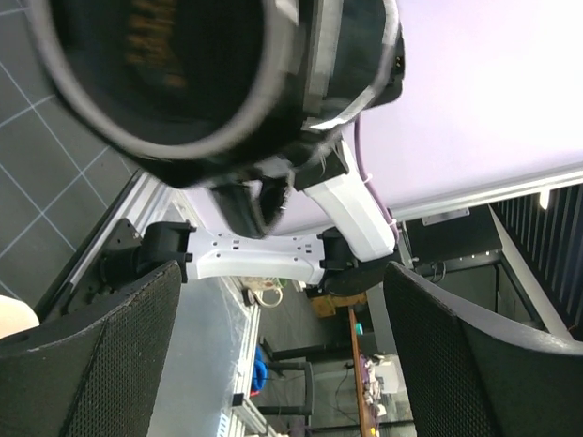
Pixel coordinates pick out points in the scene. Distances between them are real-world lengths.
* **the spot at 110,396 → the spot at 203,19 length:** 9 cm
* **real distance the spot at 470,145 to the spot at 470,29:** 23 cm
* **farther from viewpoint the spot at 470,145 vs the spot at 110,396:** The spot at 470,145
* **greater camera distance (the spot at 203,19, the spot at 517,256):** The spot at 517,256
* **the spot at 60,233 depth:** 49 cm
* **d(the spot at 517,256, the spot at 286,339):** 306 cm
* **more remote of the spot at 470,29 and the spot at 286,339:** The spot at 286,339
